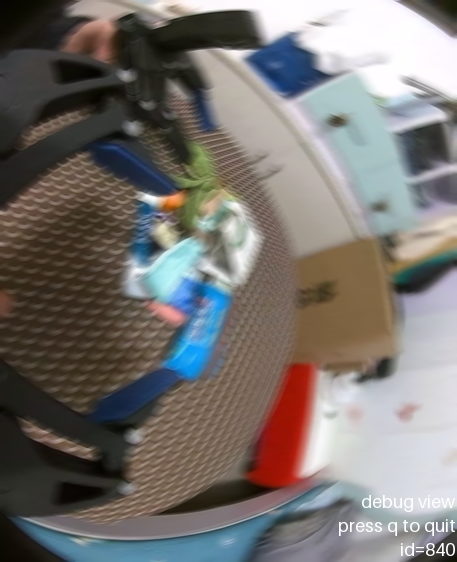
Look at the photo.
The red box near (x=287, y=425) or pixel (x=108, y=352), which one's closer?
Pixel (x=108, y=352), it seems.

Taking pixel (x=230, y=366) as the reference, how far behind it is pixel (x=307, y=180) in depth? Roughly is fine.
About 47 centimeters further away.

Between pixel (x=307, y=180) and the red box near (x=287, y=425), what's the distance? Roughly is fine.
Around 120 centimeters, point to point.

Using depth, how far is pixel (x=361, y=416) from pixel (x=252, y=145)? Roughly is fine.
About 154 centimeters, straight-line.

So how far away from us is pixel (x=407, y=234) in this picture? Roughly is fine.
It's 80 centimeters away.

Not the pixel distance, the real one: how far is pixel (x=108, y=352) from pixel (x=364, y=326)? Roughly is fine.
approx 77 centimeters

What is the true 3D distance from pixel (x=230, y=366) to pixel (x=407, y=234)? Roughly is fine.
I'd say 105 centimeters.

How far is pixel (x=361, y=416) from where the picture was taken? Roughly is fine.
It's roughly 101 centimeters from the lens.

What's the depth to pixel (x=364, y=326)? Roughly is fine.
67 centimeters, roughly.

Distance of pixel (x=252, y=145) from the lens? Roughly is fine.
Looks like 62 centimeters.

